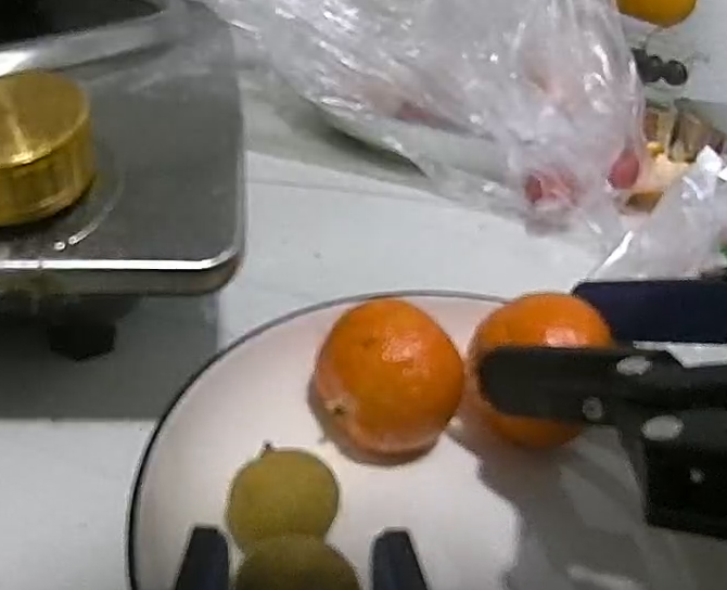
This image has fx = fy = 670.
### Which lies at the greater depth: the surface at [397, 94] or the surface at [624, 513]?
The surface at [397, 94].

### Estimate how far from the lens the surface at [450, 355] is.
6.6 inches.

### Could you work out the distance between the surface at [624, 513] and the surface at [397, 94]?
10.2 inches.

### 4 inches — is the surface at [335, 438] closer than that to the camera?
No.

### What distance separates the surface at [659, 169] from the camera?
17.5 inches.

